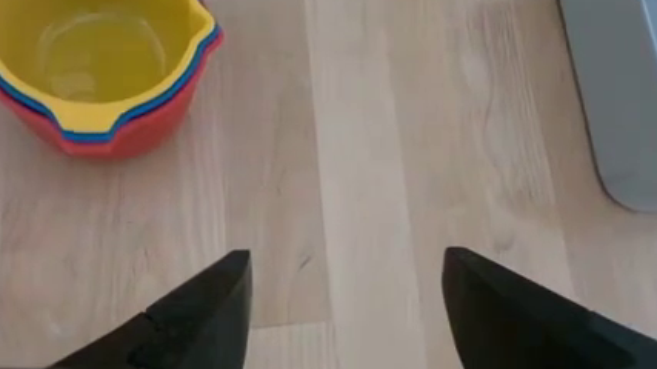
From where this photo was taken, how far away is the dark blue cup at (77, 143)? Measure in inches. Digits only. 6.5
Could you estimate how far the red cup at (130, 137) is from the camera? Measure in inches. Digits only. 7.3
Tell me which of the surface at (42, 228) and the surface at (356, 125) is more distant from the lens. surface at (356, 125)
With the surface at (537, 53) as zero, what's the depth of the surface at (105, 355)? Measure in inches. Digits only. -10.2
